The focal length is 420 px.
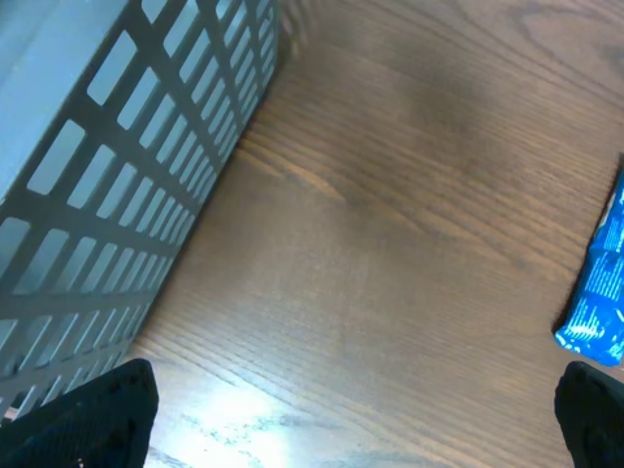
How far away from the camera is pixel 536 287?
0.37 meters

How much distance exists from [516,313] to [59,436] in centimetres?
37.2

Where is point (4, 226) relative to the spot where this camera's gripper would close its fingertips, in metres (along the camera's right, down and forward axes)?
(-0.113, -0.036, 0.060)

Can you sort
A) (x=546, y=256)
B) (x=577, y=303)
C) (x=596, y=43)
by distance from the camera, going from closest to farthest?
(x=577, y=303), (x=546, y=256), (x=596, y=43)

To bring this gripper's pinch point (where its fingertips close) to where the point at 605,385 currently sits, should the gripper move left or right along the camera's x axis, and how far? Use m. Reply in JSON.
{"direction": "right", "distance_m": 0.048}

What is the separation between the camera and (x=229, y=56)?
265 millimetres

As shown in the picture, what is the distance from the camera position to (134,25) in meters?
0.16

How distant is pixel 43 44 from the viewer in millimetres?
375

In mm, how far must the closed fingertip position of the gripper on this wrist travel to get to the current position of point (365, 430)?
290

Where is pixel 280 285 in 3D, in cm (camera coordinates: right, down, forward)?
(-2.6, 4.4, 36.9)

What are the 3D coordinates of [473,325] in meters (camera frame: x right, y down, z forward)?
(0.144, 0.082, 0.363)

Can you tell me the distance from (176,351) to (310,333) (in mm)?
111

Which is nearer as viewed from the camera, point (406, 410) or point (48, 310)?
point (48, 310)

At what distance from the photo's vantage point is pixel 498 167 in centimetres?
38.5

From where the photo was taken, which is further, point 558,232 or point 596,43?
point 596,43

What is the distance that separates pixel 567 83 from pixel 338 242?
282 millimetres

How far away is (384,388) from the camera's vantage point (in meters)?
0.35

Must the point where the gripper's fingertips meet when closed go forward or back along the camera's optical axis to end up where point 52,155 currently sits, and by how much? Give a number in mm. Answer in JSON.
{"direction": "forward", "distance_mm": 60}

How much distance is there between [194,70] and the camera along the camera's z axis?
0.23m

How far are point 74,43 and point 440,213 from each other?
30.8cm

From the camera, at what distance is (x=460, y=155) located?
386 millimetres

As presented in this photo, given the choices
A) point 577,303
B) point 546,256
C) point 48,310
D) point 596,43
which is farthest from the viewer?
point 596,43

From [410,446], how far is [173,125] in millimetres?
307

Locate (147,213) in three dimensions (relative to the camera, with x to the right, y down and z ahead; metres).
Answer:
(-0.098, -0.012, 0.264)

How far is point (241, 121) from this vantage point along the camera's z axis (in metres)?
0.36

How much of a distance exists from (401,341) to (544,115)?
0.855 ft

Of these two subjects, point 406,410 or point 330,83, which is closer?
point 406,410
